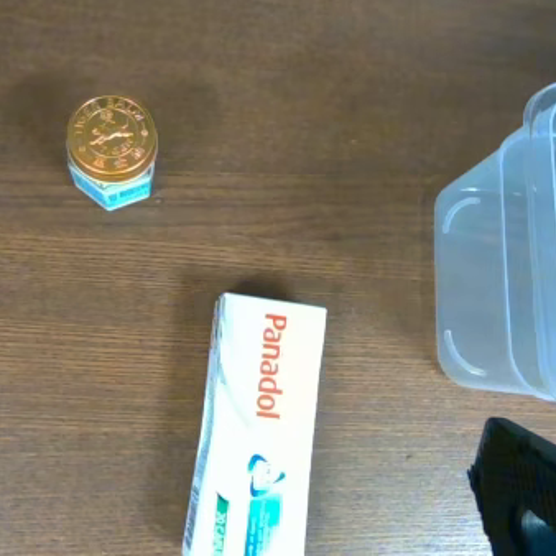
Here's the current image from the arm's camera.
Prompt: Should an alarm that triggers when the gold lid is right of the gripper in the camera view stay silent?
Response: yes

Prompt: If the gold lid were shoved to the left across the picture, would it head toward the middle or the edge?
Response: the edge

